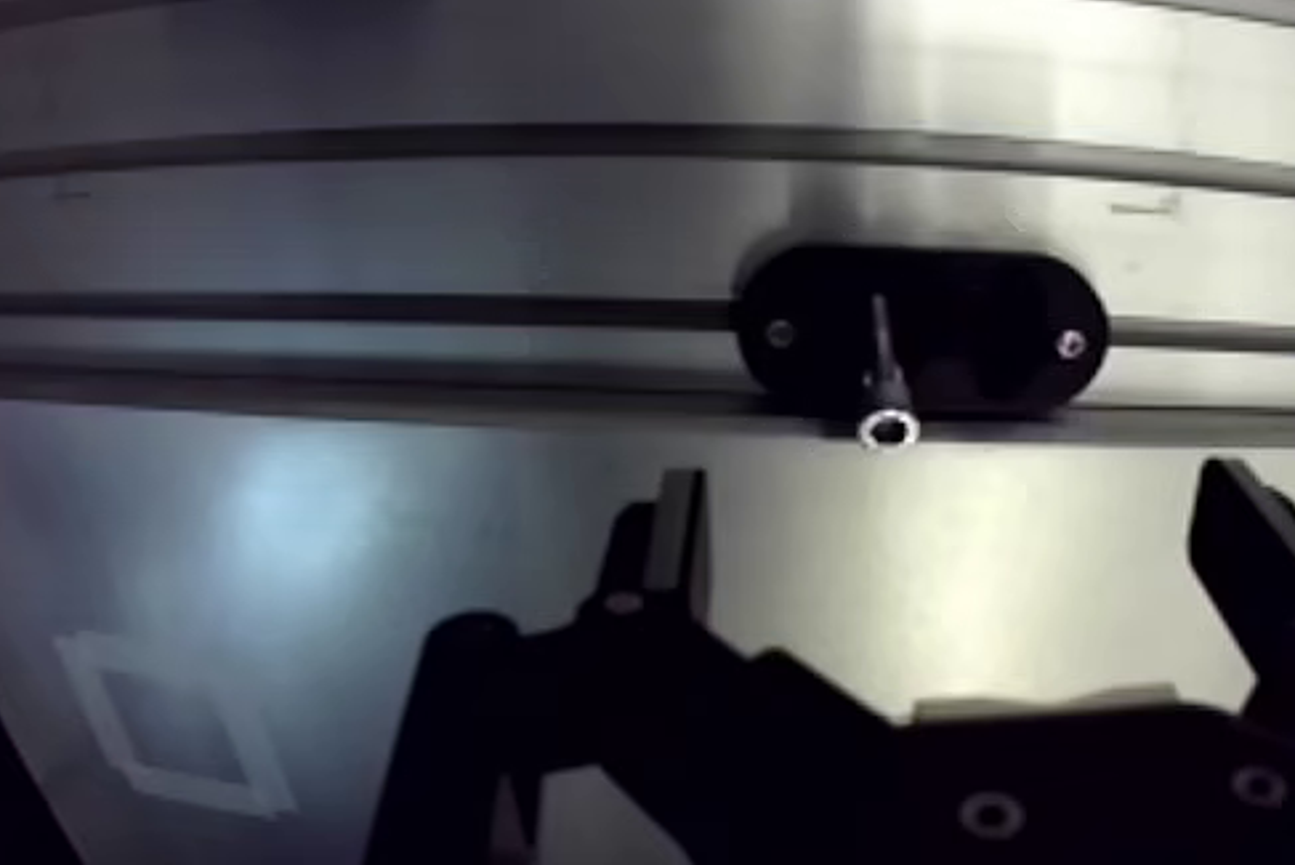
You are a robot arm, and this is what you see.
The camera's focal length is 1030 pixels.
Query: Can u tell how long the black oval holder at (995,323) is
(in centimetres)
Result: around 10.6 centimetres
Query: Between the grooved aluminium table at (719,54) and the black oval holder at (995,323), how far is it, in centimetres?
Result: around 10.3 centimetres
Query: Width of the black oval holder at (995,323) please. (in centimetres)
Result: around 4.7 centimetres
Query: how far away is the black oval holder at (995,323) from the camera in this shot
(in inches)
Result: around 10.8 inches
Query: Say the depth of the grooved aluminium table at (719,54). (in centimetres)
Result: around 25.4 centimetres
